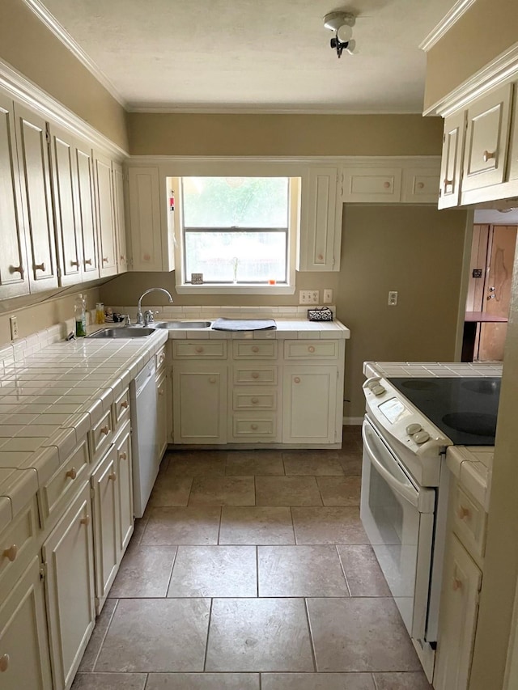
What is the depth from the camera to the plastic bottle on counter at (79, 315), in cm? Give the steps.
Edge pixels: (79, 294), (81, 337)
Real size across the line of sight ≈ 28.7 cm
Size in the image = √((81 − 79)² + (337 − 294)²) = 43 px
Focal length ≈ 480 px
Depth = focal length × real size / size in the image = 480 × 28.7 / 43 = 320.4 cm
